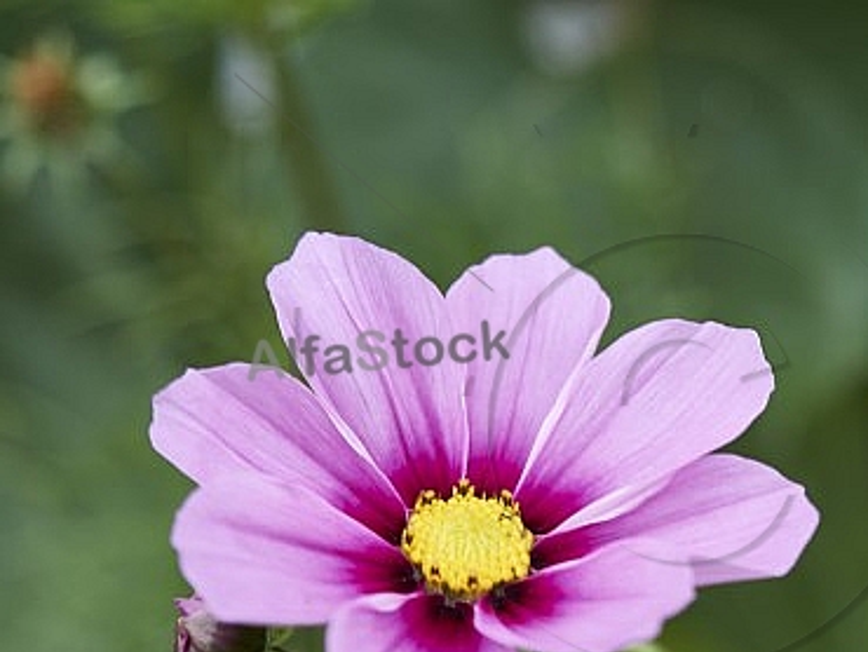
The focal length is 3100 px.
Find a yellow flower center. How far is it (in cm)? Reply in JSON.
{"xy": [468, 542], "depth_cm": 35.0}
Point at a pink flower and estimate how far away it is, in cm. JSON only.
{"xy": [470, 484], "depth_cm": 36.4}
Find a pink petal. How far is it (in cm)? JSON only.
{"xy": [709, 524], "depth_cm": 33.8}
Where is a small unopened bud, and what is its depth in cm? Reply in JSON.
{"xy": [214, 646], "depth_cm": 34.1}
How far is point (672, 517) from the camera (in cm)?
34.3
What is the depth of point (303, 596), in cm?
31.9
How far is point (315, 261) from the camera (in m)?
0.344
